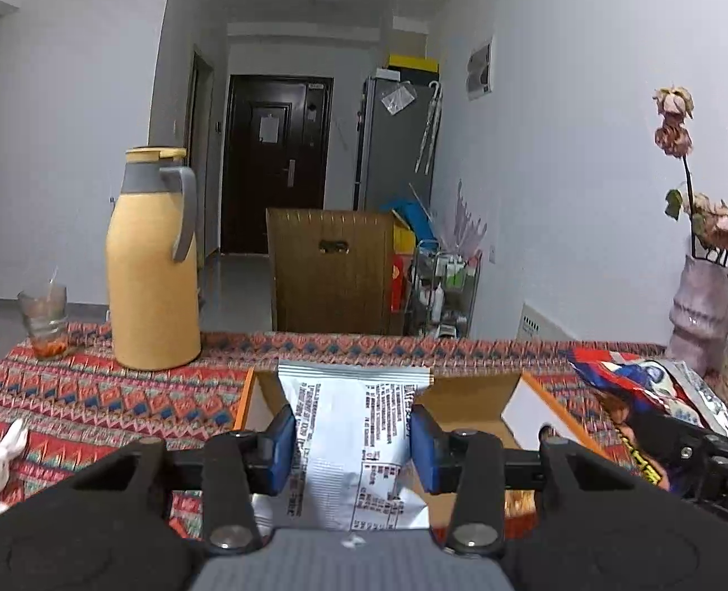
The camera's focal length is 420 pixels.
Work out how far the spot at pixel 199,46 is from the camera's viewpoint. Answer in a sentence.
The distance between the lens and the spot at pixel 199,46 is 9.7 feet.

Could you estimate how far the spot at pixel 336,31 is from the camera? Answer in a sentence.
The estimated depth of the spot at pixel 336,31 from the camera is 12.8 feet.

Range to the spot at pixel 149,226? Answer in a sentence.
The camera sees the spot at pixel 149,226 at a depth of 1.6 feet.

